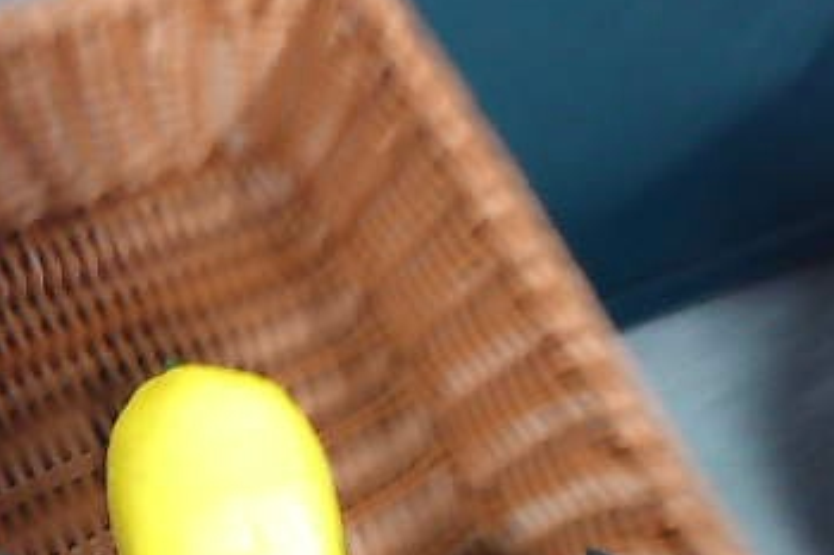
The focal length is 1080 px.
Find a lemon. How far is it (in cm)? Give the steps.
Position in the image: (227, 527)
Edge pixels: (117, 553), (339, 509)
Size in pixels = sqrt((339 - 117)**2 + (553 - 509)**2) = 226 px
Physical size ~ 5.2 cm
Distance = focal length * physical size / size in pixels = 1080 * 5.2 / 226 = 24.8 cm
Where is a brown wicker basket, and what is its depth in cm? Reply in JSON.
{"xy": [70, 158], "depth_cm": 30.8}
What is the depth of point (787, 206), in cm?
36.0
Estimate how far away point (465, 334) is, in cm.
29.4
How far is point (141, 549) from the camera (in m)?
0.24
